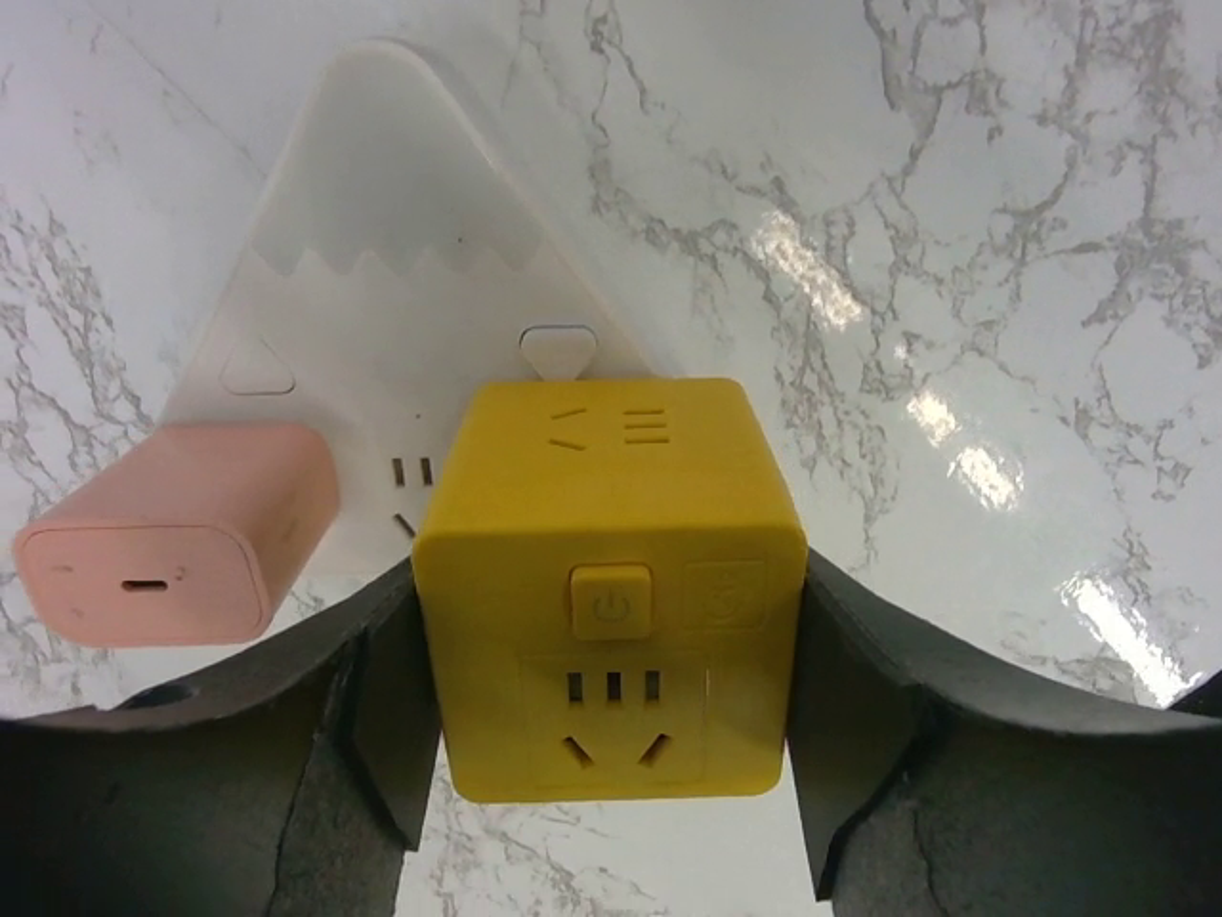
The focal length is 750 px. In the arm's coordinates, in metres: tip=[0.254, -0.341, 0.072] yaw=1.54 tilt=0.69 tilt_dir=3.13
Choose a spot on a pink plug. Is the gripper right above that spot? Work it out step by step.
Pink plug: pixel (182, 526)
Spot straight below the gripper: (613, 554)
Gap right in the image ≈ -0.074 m
Gap up in the image ≈ 0.011 m
Image right, in the arm's axes = (cos(yaw), sin(yaw)) = (cos(1.54), sin(1.54)) = (0.031, 1.000)
Image up, in the arm's axes = (-sin(yaw), cos(yaw)) = (-1.000, 0.031)
Move = gap right · image right + gap up · image up = -0.074 · (0.031, 1.000) + 0.011 · (-1.000, 0.031) = (-0.013, -0.074) m
New position = tip + move = (0.254, -0.341) + (-0.013, -0.074) = (0.241, -0.415) m
Distance to move = √((-0.013)² + (-0.074)²) = 0.075 m
Lined up (within 0.02 m)? 0.075 ≥ 0.02, so no
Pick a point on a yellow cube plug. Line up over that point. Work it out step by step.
Yellow cube plug: pixel (608, 574)
Spot straight below the gripper: (613, 554)
Gap right in the image ≈ 0.000 m
Gap up in the image ≈ 0.009 m (measured parallel to the ground, though from here the point appears below the landing spot)
Image right, in the arm's axes = (cos(yaw), sin(yaw)) = (cos(1.54), sin(1.54)) = (0.031, 1.000)
Image up, in the arm's axes = (-sin(yaw), cos(yaw)) = (-1.000, 0.031)
Move = gap right · image right + gap up · image up = 0.000 · (0.031, 1.000) + 0.009 · (-1.000, 0.031) = (-0.009, 0.000) m
New position = tip + move = (0.254, -0.341) + (-0.009, 0.000) = (0.245, -0.341) m
Distance to move = √((-0.009)² + 0.000²) = 0.009 m
Already lined up (within 0.02 m)? 0.009 < 0.02, so yes
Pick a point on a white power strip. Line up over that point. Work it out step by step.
White power strip: pixel (411, 230)
Spot straight below the gripper: (613, 554)
Gap right in the image ≈ -0.040 m
Gap up in the image ≈ 0.063 m
Image right, in the arm's axes = (cos(yaw), sin(yaw)) = (cos(1.54), sin(1.54)) = (0.031, 1.000)
Image up, in the arm's axes = (-sin(yaw), cos(yaw)) = (-1.000, 0.031)
Move = gap right · image right + gap up · image up = -0.040 · (0.031, 1.000) + 0.063 · (-1.000, 0.031) = (-0.064, -0.038) m
New position = tip + move = (0.254, -0.341) + (-0.064, -0.038) = (0.190, -0.379) m
Distance to move = √((-0.064)² + (-0.038)²) = 0.074 m
Already lined up (within 0.02 m)? 0.074 ≥ 0.02, so no
